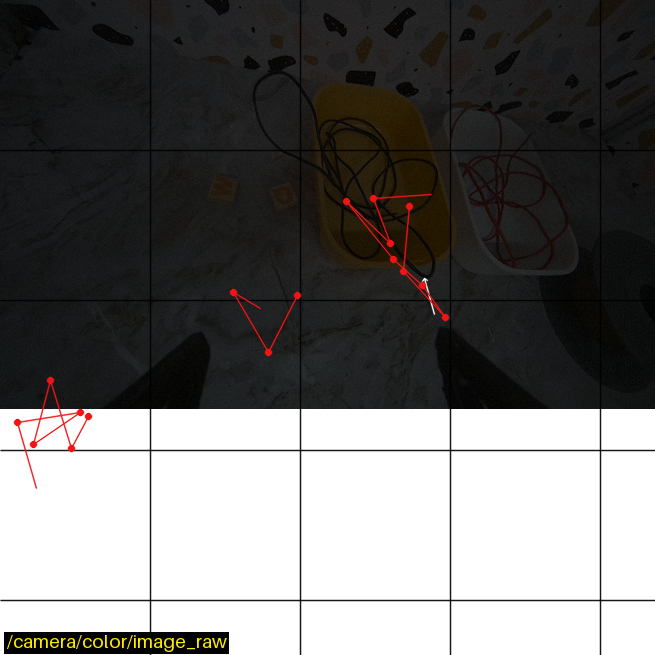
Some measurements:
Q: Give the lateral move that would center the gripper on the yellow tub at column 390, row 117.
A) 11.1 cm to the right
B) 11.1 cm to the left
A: A
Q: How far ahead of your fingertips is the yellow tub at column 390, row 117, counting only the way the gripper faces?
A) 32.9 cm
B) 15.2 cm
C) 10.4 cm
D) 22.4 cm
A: A
